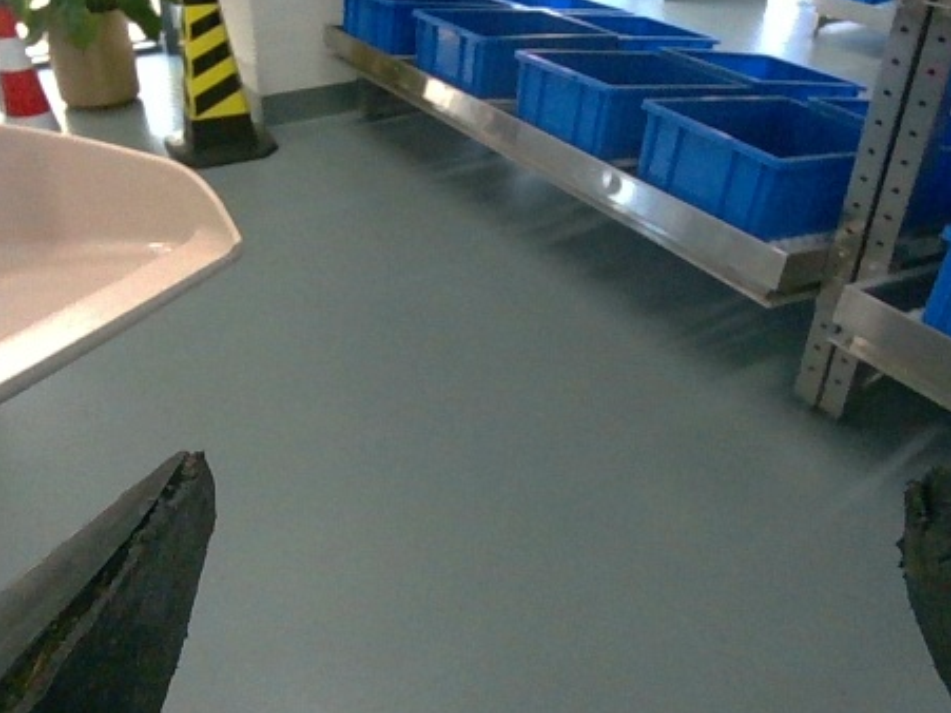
Question: how far is the hand from the tray at (22, 268) at the finger tips
Tell me briefly.
Answer: The tray at (22, 268) is 27.7 cm away.

